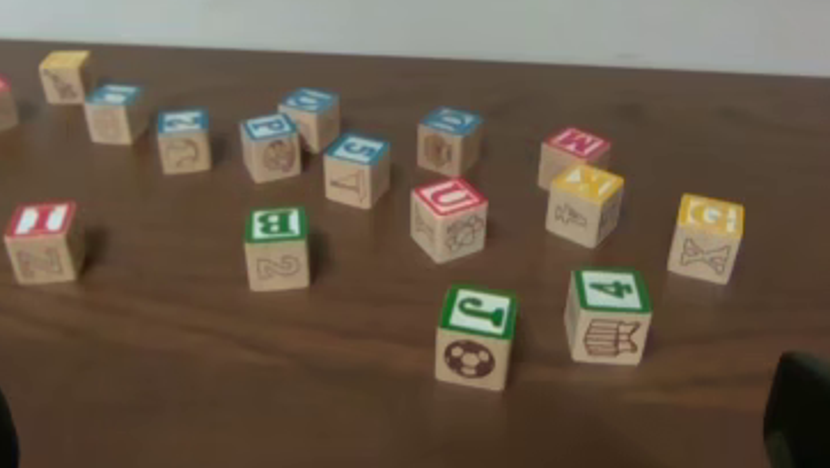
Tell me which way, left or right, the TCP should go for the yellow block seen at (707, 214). right
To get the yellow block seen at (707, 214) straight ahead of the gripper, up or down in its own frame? down
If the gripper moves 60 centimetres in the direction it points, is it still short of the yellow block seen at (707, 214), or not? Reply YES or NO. NO
